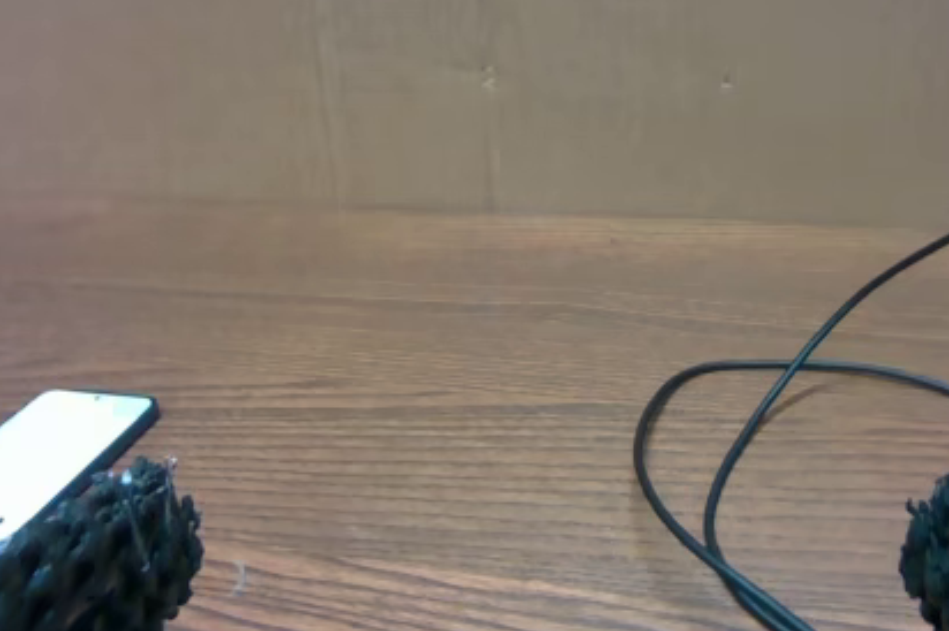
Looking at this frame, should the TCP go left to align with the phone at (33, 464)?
yes
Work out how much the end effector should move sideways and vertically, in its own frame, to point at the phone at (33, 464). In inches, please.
10.4 inches to the left, 7.2 inches down
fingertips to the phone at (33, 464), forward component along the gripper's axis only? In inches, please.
8.3 inches
